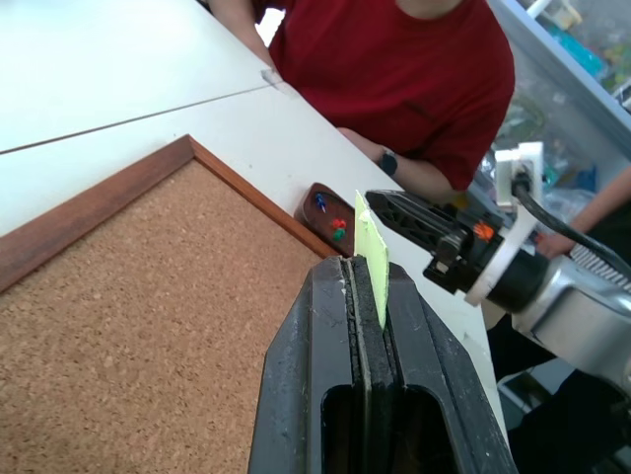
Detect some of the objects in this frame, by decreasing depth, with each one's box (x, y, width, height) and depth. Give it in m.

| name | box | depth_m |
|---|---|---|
| black wristwatch | [379, 147, 18, 30] | 0.758 |
| brown wooden tray | [294, 183, 60, 74] | 0.342 |
| cork board | [0, 159, 323, 315] | 0.166 |

